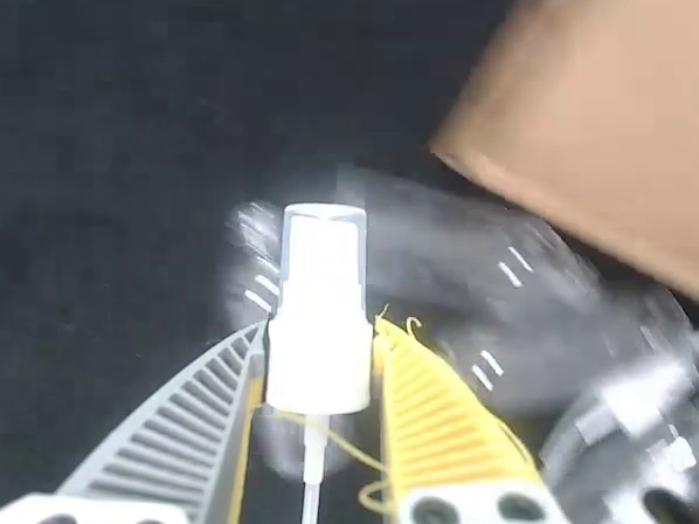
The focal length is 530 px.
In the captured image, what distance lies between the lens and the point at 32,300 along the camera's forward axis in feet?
0.772

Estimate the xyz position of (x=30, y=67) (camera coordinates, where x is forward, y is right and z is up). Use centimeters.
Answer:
(20.9, -12.6, 7.7)

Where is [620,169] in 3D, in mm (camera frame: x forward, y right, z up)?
(224, 113, 39)

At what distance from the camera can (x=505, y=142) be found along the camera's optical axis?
21.9 cm

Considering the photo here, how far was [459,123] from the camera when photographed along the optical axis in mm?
216

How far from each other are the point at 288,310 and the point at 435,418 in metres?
0.043

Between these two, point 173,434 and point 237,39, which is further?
point 237,39

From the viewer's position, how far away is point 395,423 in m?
0.098

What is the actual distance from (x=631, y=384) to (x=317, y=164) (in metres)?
0.173

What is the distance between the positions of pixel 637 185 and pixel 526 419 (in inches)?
4.51

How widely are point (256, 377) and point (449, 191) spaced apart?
0.136 metres

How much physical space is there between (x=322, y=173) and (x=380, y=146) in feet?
0.087

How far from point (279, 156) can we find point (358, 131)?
34 mm

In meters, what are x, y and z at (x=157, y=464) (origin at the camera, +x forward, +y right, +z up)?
(0.084, -0.030, -0.032)

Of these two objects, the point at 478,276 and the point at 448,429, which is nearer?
the point at 448,429

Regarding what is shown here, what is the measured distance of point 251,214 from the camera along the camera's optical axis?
226 mm

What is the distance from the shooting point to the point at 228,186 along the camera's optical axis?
0.223 metres

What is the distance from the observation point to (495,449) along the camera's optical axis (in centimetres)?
8.9

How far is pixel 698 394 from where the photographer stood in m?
0.246

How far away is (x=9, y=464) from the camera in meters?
0.259

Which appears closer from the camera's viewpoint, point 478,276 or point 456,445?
point 456,445
